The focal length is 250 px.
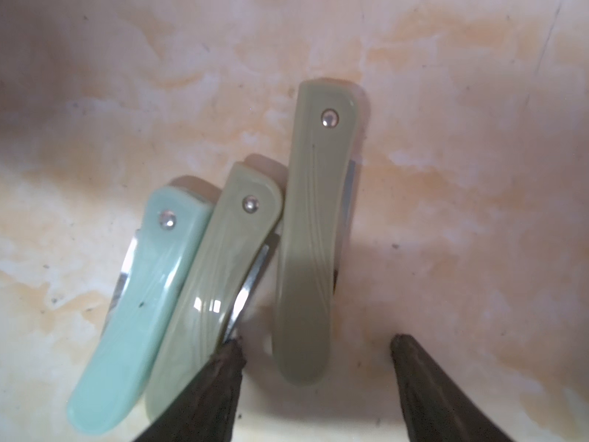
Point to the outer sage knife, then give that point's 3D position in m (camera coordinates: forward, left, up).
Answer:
(316, 229), at (0.086, -0.008, -0.003)

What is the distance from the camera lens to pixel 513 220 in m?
0.086

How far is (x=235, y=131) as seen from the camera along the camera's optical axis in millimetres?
94

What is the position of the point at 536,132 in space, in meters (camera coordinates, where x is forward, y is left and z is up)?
(0.082, -0.087, 0.030)

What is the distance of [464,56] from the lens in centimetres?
8.3

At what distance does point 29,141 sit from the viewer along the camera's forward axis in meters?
0.103

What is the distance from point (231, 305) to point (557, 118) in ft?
0.435

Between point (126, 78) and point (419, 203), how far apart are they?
11.7 cm

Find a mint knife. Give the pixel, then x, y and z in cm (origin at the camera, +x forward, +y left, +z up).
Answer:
(136,305), at (9.4, 5.7, -2.8)

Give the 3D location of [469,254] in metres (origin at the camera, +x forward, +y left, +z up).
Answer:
(0.089, -0.067, -0.012)

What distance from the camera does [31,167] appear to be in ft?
0.340

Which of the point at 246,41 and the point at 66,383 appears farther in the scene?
the point at 66,383

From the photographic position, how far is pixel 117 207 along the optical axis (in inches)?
4.00

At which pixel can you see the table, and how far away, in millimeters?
(495, 190), 86 millimeters

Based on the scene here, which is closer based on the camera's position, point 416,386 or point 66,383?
point 416,386

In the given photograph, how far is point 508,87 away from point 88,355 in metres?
0.189

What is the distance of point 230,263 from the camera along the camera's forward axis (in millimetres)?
89

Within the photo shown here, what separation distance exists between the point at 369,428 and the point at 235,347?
6.4cm

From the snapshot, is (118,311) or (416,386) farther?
(118,311)

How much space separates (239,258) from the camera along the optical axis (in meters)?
0.089
